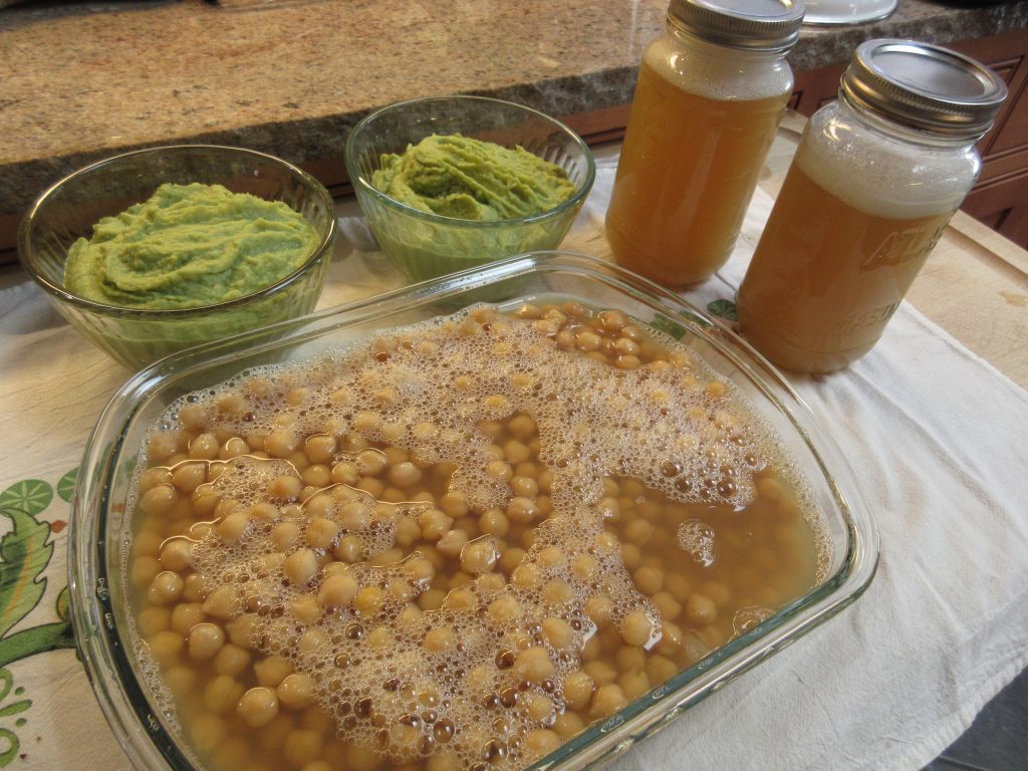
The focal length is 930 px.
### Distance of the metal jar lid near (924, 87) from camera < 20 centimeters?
no

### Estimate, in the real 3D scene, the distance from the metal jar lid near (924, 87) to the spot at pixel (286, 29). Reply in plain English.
The estimated distance from the spot at pixel (286, 29) to the metal jar lid near (924, 87) is 42.8 centimeters.

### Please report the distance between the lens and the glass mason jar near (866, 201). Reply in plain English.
From the viewpoint of this photo, the glass mason jar near (866, 201) is 42.8 centimeters away.

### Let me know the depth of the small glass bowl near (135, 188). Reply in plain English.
Along the camera's viewing axis, the small glass bowl near (135, 188) is 50.6 centimeters out.

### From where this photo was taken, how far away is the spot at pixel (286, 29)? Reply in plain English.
The spot at pixel (286, 29) lies at roughly 64.6 centimeters from the camera.

